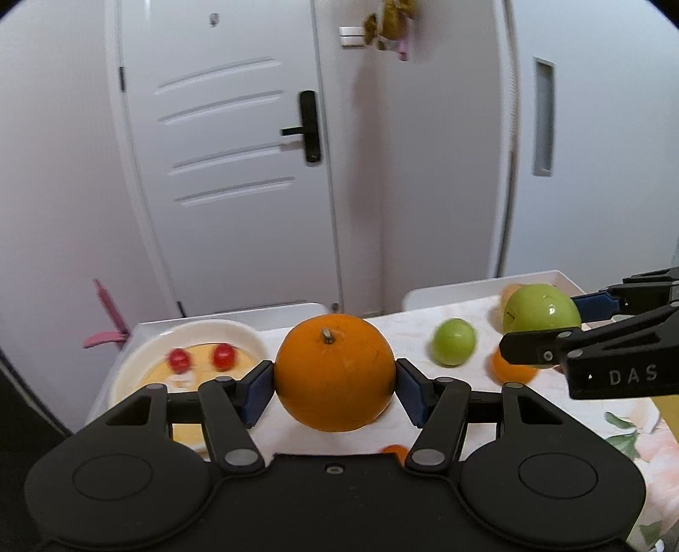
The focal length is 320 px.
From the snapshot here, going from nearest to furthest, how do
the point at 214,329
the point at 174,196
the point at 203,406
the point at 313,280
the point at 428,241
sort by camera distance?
the point at 203,406 → the point at 214,329 → the point at 428,241 → the point at 174,196 → the point at 313,280

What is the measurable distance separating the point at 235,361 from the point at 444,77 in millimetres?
606

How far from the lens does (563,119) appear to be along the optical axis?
359 mm

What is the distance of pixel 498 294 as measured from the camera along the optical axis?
0.427 metres

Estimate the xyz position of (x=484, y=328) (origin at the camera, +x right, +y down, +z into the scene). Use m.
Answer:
(0.198, 0.046, 0.386)

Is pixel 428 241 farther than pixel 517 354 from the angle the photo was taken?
Yes

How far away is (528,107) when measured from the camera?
0.350 metres

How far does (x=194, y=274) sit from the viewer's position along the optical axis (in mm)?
1288

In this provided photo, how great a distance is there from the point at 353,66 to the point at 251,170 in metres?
0.547

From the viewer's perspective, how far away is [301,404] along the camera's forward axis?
0.128 m

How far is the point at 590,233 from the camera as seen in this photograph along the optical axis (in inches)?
18.94

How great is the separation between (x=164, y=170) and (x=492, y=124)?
1136mm

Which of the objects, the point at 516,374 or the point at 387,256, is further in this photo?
the point at 387,256

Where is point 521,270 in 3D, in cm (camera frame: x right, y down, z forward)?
(33.9, -4.3, 50.5)

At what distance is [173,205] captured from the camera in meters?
1.117

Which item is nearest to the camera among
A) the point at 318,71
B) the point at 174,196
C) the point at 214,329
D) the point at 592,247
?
the point at 214,329

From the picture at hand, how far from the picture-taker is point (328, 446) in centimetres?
27.0

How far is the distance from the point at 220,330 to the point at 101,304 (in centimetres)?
77.0

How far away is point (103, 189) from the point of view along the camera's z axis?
0.860 meters

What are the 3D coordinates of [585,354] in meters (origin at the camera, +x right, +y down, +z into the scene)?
(0.088, 0.021, 0.085)

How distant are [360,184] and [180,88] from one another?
0.799 m

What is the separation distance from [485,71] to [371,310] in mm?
1226

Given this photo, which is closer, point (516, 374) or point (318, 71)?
point (516, 374)
